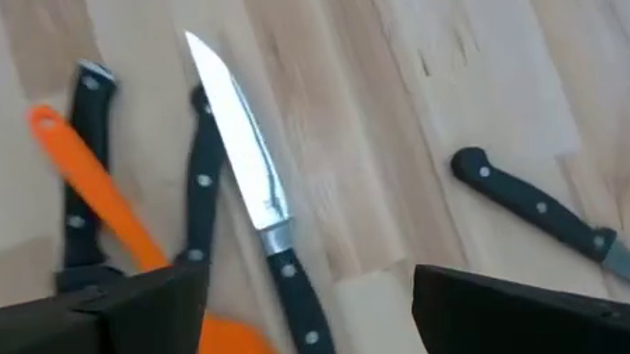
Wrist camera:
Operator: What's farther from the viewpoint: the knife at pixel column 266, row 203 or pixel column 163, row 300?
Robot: the knife at pixel column 266, row 203
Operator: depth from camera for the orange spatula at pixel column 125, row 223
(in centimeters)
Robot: ~21.8 centimeters
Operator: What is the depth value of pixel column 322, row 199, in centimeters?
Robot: ~25.8 centimeters
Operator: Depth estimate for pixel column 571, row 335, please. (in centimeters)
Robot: ~6.8 centimeters
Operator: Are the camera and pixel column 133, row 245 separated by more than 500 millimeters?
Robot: no
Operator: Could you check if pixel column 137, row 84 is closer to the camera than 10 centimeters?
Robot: no
